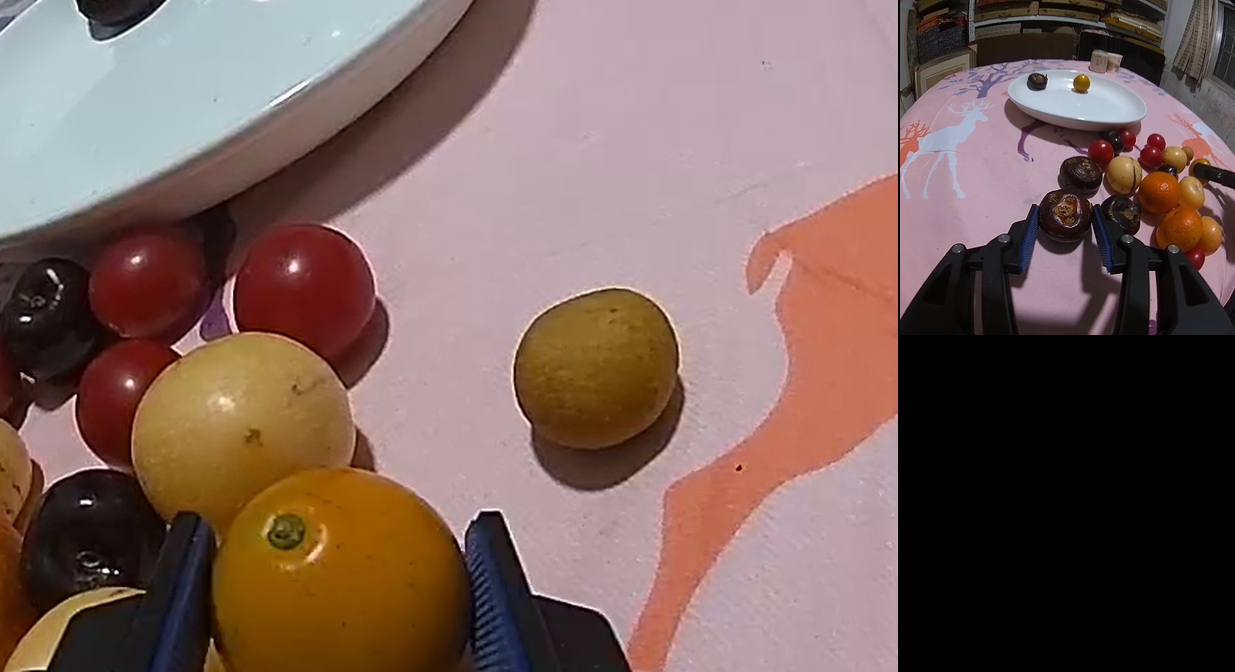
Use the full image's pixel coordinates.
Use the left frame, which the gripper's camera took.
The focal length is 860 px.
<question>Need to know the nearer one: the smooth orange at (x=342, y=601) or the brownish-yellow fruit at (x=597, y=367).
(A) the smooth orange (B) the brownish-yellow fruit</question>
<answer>(A)</answer>
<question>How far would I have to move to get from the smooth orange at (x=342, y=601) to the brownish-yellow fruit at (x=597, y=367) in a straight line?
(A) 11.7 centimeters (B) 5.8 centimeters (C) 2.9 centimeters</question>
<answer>(B)</answer>
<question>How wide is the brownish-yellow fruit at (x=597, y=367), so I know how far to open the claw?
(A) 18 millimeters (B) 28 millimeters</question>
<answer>(B)</answer>
